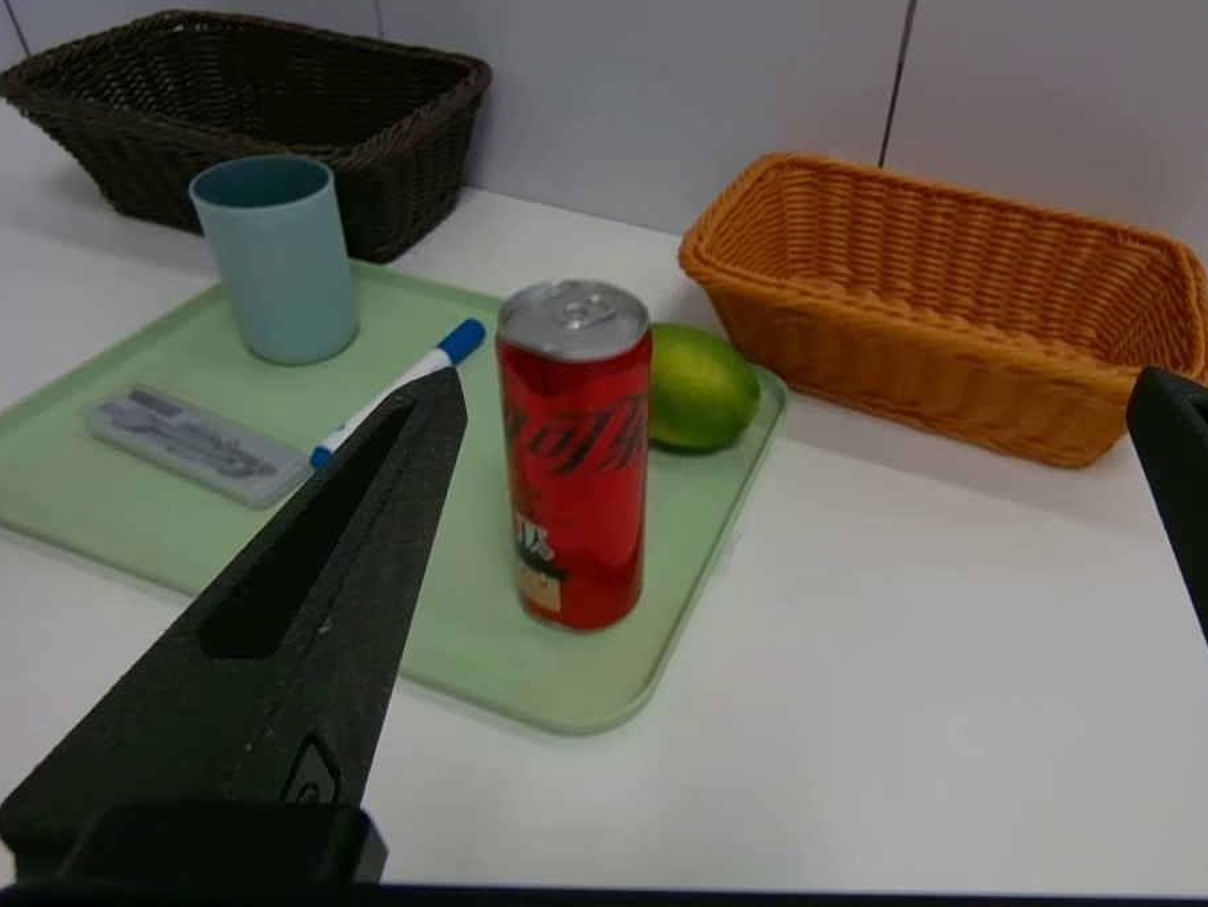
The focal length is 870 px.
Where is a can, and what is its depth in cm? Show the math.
Location: (571, 454)
Endpoints: (508, 456), (647, 456)
Size in pixels = 647 - 508 = 139 px
Physical size ≈ 5.2 cm
Depth = focal length × physical size / size in pixels = 870 × 5.2 / 139 = 32.5 cm
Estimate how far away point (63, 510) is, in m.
0.416
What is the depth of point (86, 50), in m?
0.619
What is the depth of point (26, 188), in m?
0.654
